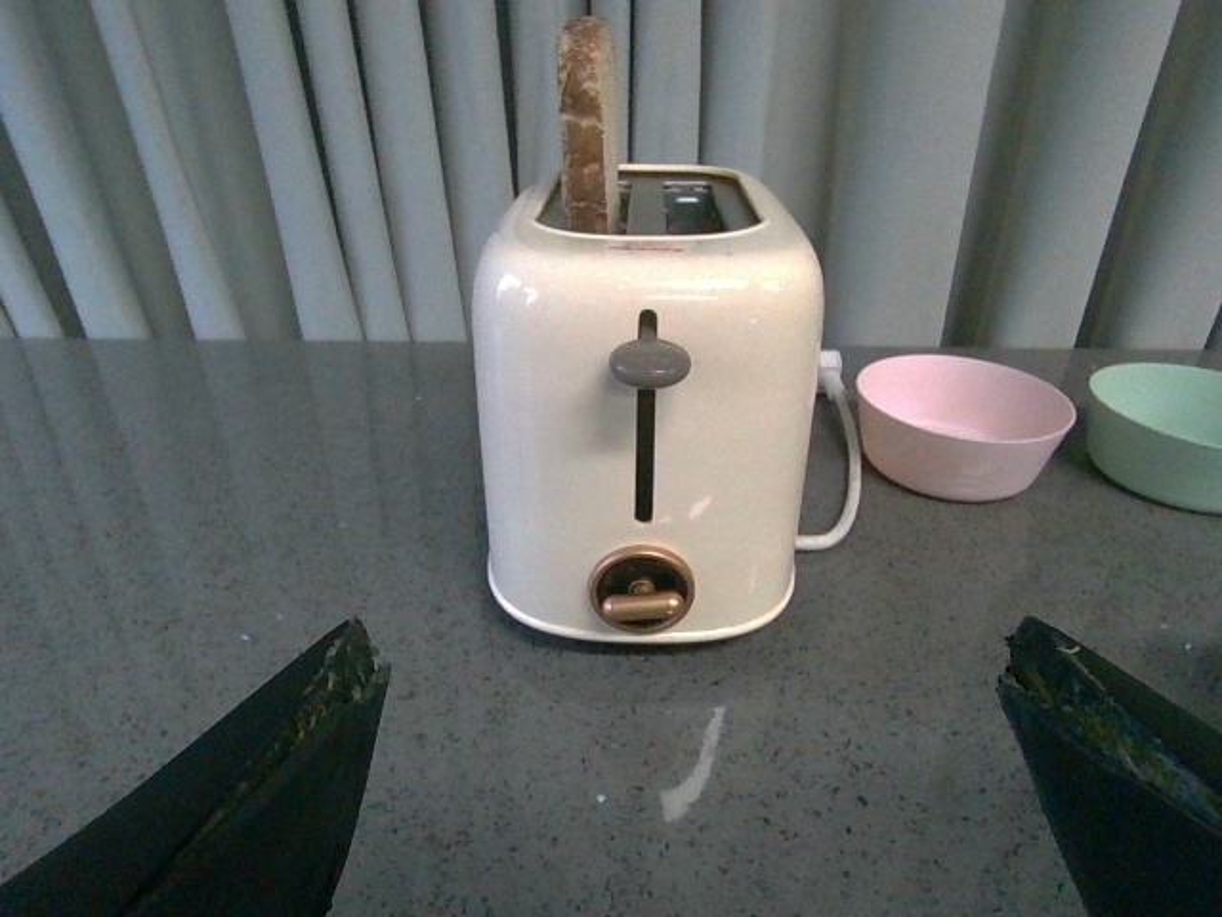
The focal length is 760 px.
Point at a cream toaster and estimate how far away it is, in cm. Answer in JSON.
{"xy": [646, 354], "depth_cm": 22.6}
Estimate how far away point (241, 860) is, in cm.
7.0
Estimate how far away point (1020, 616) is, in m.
0.342
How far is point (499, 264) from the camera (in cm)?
25.9
